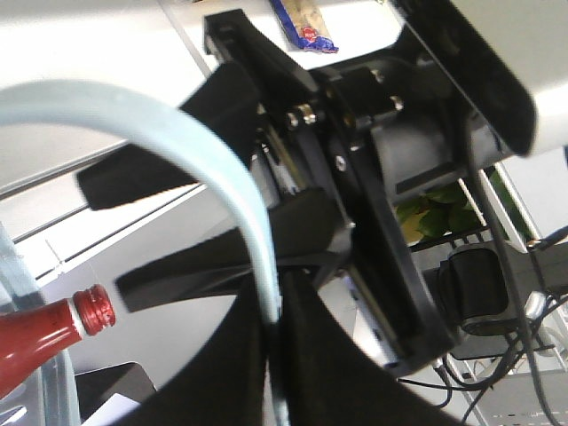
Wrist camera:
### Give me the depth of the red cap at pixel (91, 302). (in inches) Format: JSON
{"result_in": 10.8}

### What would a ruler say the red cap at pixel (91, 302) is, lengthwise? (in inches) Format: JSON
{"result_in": 1.0}

